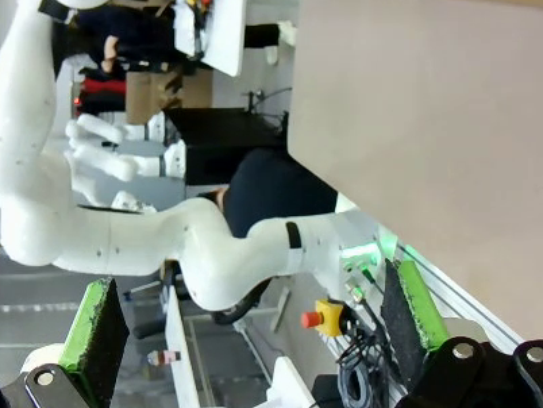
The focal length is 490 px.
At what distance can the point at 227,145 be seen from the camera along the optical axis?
2.767m

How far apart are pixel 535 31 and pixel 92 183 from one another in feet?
9.182

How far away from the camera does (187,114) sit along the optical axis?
329.9 centimetres

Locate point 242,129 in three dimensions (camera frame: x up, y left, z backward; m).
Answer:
(0.465, 0.179, -3.035)

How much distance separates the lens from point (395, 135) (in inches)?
26.67

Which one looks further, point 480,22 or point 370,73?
point 370,73

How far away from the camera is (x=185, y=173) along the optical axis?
2720 mm

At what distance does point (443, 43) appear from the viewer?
56.4cm

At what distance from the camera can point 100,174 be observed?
288.4 cm

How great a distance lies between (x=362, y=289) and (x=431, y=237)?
354 millimetres

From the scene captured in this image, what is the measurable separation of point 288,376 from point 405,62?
0.807m

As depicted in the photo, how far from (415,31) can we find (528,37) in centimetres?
20.1

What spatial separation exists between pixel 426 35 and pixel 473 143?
163 millimetres

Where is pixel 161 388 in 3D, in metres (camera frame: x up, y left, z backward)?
(-1.569, 0.902, -3.896)

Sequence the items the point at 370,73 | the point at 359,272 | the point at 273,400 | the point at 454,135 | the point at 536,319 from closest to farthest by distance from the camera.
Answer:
the point at 536,319 < the point at 454,135 < the point at 370,73 < the point at 359,272 < the point at 273,400

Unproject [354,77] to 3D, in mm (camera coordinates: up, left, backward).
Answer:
(202, -136, -771)

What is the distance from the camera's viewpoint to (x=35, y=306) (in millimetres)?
4493

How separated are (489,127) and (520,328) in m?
0.221

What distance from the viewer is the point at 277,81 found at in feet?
10.884

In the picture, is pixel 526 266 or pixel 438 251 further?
pixel 438 251

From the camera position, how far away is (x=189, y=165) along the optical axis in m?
2.708

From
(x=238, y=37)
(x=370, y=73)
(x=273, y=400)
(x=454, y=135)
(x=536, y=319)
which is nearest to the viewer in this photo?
(x=536, y=319)

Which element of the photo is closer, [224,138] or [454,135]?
[454,135]
